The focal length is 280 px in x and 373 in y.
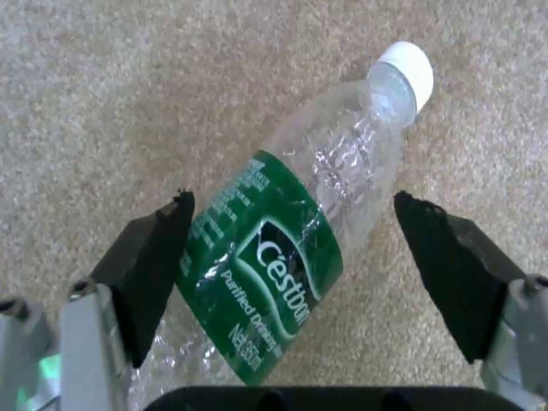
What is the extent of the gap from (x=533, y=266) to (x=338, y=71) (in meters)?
0.160

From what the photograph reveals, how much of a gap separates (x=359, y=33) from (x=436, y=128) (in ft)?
0.236

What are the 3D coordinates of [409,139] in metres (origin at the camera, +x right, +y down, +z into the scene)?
(0.090, -0.034, 0.184)

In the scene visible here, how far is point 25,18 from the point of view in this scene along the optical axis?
0.166m

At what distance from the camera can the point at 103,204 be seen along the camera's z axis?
0.156 m

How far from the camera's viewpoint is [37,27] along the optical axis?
0.545 ft

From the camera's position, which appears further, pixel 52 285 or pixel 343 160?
pixel 52 285

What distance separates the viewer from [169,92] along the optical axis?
17.0 centimetres

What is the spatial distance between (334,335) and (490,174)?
0.136m

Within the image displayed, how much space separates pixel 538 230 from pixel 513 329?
158 mm

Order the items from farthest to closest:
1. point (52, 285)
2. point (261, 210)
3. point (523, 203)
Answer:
point (523, 203) > point (52, 285) > point (261, 210)

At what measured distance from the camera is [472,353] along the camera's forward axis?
0.086 metres

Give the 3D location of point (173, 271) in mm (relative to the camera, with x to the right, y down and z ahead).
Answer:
(-39, 18, 106)

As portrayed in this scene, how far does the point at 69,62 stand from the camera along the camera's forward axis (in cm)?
16.5

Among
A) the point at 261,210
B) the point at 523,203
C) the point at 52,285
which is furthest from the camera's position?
the point at 523,203

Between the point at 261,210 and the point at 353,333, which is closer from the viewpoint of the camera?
the point at 261,210

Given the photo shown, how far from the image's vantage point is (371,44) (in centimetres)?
19.1

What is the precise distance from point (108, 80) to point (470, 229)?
19.3 centimetres

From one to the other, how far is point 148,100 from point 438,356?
0.688 ft

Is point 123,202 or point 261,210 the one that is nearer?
point 261,210

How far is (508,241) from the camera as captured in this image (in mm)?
181

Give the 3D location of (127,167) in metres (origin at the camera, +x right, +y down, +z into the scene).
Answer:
(-0.085, -0.017, 0.160)

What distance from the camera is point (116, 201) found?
15.7cm
